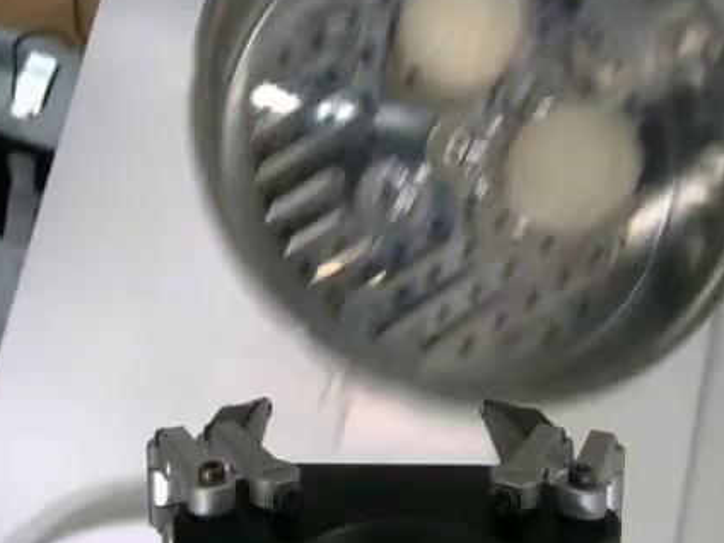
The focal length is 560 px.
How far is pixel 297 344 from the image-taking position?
0.472 m

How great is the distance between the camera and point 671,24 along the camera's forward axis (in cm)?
32.0

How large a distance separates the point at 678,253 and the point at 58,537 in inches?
18.88

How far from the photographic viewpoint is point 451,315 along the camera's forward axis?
339 mm

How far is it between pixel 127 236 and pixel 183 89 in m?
0.136

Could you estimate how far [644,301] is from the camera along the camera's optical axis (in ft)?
1.038

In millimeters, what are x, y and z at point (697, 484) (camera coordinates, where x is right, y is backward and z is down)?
(289, -481, 183)

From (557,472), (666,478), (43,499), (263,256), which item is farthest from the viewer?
(666,478)

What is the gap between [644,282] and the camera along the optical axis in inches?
13.06

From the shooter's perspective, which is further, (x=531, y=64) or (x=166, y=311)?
(x=166, y=311)

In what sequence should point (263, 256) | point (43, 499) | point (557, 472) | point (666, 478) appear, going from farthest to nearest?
1. point (666, 478)
2. point (43, 499)
3. point (263, 256)
4. point (557, 472)

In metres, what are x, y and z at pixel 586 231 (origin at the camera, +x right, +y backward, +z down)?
(0.132, -0.332, -0.024)

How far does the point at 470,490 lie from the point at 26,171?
38.99 inches

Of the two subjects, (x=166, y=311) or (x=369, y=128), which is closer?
(x=369, y=128)

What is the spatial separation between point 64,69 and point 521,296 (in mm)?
981

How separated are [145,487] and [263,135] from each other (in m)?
0.307

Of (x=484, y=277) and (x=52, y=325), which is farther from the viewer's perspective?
(x=52, y=325)

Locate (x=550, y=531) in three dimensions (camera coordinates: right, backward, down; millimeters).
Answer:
(45, -134, 63)

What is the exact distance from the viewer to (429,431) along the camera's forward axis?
1.556ft

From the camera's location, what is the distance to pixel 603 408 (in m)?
0.488

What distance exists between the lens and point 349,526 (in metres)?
0.132

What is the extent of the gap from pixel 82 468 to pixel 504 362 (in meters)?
0.350

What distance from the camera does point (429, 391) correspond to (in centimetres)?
29.1
